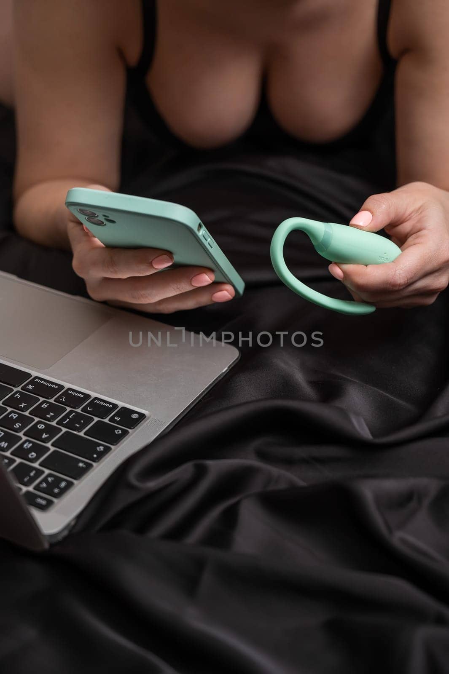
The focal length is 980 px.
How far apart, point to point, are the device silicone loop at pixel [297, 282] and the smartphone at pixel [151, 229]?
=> 115mm
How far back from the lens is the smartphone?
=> 639mm
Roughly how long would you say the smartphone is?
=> 128mm
